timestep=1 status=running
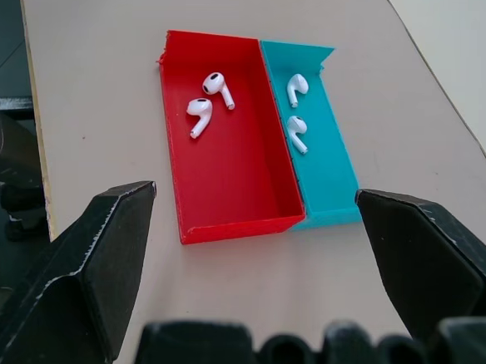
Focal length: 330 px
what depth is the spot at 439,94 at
377 millimetres

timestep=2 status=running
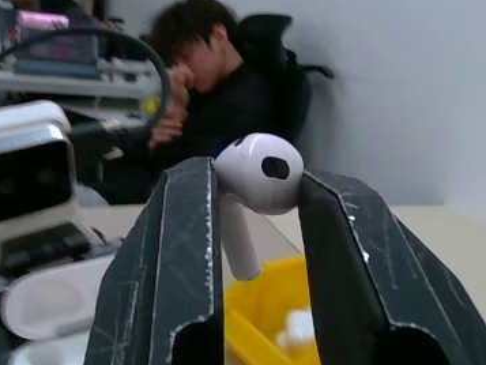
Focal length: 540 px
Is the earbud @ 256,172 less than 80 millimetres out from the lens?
no

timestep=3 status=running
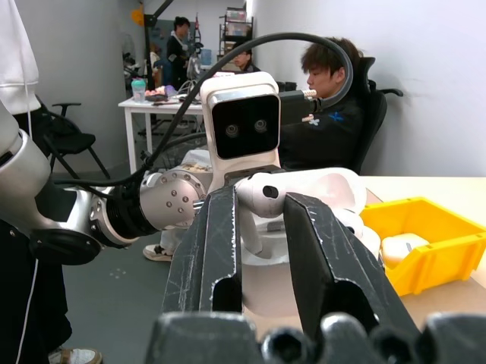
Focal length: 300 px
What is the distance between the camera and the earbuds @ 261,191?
99 millimetres

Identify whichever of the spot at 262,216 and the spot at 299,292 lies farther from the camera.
the spot at 262,216

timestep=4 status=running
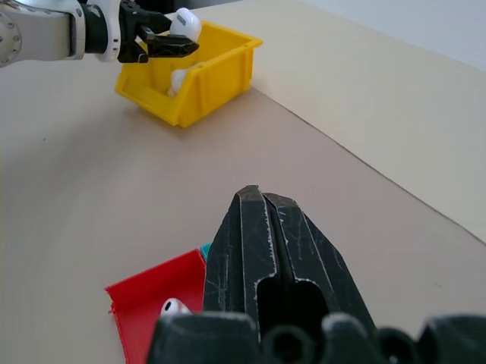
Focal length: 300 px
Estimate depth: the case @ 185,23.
394 millimetres

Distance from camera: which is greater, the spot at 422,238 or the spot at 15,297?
the spot at 422,238

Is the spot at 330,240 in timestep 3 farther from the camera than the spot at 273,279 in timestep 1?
no

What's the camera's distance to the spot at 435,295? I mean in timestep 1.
69 millimetres

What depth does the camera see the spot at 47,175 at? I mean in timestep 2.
227 millimetres

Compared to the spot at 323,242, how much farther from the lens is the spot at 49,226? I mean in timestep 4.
222 millimetres

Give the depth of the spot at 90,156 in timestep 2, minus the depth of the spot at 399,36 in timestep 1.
-137 millimetres

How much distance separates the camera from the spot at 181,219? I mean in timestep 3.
288 millimetres

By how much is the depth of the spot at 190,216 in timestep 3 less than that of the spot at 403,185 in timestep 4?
66 millimetres

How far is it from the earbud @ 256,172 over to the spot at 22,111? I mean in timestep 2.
172 millimetres

